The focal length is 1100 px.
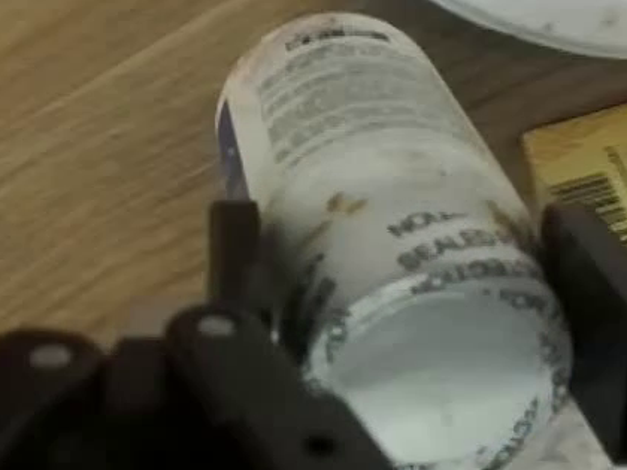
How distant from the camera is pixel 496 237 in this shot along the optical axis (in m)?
0.156

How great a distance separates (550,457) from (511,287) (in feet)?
0.286

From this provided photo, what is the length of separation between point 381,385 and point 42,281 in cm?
16.8

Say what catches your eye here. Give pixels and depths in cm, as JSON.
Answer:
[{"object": "white bottle", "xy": [353, 103], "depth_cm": 17.8}]

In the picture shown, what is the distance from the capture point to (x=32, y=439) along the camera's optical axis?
104mm

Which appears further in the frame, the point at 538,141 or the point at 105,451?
the point at 538,141

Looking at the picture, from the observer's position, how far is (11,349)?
0.117 metres

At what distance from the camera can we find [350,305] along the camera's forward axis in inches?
5.85

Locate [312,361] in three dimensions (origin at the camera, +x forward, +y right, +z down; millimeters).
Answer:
(152, 0, 17)

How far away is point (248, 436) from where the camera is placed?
3.92 inches

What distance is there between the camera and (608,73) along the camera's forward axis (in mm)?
273

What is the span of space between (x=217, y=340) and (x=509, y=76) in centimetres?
16.8

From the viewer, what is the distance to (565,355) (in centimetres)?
15.8

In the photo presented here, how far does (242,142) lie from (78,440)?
0.288 ft

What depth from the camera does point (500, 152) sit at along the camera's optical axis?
0.285 meters

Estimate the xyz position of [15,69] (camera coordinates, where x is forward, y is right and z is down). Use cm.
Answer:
(25.8, -7.3, -4.0)
